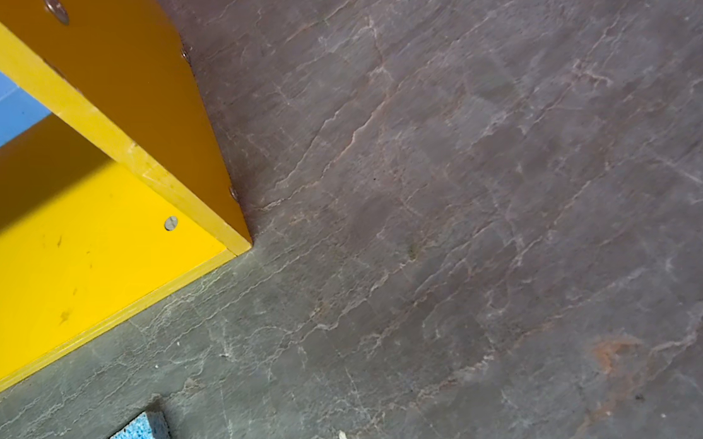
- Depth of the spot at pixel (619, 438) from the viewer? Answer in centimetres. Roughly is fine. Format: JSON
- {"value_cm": 18}
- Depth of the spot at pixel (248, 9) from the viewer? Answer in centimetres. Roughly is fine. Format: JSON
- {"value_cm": 34}
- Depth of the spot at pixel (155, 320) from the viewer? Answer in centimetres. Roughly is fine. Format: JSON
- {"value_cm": 26}
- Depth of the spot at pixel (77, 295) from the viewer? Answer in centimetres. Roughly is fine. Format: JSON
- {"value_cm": 26}
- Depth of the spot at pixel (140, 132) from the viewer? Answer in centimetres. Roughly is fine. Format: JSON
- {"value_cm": 17}
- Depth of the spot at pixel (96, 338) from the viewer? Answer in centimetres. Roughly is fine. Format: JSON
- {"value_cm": 26}
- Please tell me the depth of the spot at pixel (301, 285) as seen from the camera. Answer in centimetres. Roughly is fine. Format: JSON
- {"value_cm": 24}
